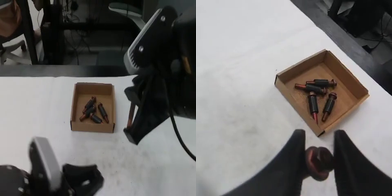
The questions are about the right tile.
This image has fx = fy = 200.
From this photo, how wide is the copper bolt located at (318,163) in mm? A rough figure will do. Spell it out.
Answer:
fifteen millimetres
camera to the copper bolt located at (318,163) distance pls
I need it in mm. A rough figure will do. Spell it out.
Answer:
one hundred three millimetres
